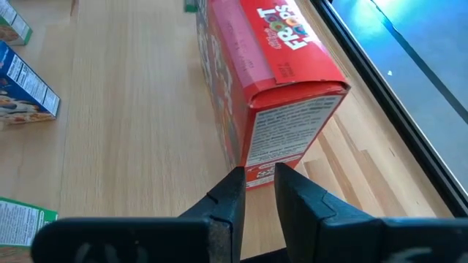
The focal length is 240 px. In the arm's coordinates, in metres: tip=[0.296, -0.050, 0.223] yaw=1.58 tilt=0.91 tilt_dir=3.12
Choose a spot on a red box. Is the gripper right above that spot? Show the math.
Red box: pixel (270, 81)
Going straight down, the gripper lands at: (248, 215)
Offset right in the picture: about -0.001 m
Offset up in the picture: about 0.019 m
Picture right, in the arm's axes = (cos(yaw), sin(yaw)) = (cos(1.58), sin(1.58)) = (-0.009, 1.000)
Picture up, in the arm's axes = (-sin(yaw), cos(yaw)) = (-1.000, -0.009)
Move = offset right * picture right + offset up * picture up = -0.001 * (-0.009, 1.000) + 0.019 * (-1.000, -0.009) = (-0.019, -0.001) m
Target = tip + move = (0.296, -0.050) + (-0.019, -0.001) = (0.277, -0.051) m
Distance to move = sqrt((-0.019)^2 + (-0.001)^2) = 0.019 m
Lined up (within 0.02 m)? 0.019 < 0.02, so yes
